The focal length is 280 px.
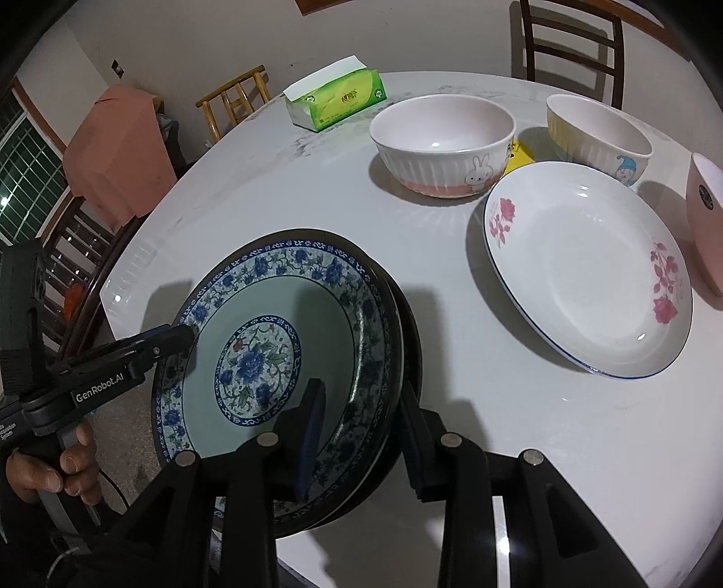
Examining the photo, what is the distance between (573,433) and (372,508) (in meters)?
0.118

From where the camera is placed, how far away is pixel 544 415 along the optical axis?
118 mm

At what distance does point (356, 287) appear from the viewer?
0.150 metres

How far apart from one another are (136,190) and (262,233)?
2.053 meters

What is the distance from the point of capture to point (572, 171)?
0.148 m

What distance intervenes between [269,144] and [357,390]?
42.4 centimetres

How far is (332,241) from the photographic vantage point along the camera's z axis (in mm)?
167

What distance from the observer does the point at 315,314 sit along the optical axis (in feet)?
0.540

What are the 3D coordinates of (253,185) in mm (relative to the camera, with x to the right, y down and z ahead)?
(-135, -166, 317)

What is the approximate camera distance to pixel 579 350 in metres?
0.118

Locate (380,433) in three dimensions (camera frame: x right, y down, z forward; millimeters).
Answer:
(9, 49, 106)

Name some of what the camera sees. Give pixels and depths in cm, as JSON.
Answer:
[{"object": "blue-patterned plate", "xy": [271, 344], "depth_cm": 16.9}, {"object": "darker plate", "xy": [409, 358], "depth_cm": 13.3}, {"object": "table", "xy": [565, 452], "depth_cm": 10.3}, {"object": "flowered plate", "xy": [588, 272], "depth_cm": 14.0}]

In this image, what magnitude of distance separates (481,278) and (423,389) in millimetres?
80

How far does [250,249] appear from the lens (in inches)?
7.83

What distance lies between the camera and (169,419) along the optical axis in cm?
16.0

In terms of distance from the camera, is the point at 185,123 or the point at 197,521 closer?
the point at 197,521

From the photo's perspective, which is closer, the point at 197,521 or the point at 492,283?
the point at 197,521

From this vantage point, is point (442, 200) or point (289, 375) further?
point (442, 200)
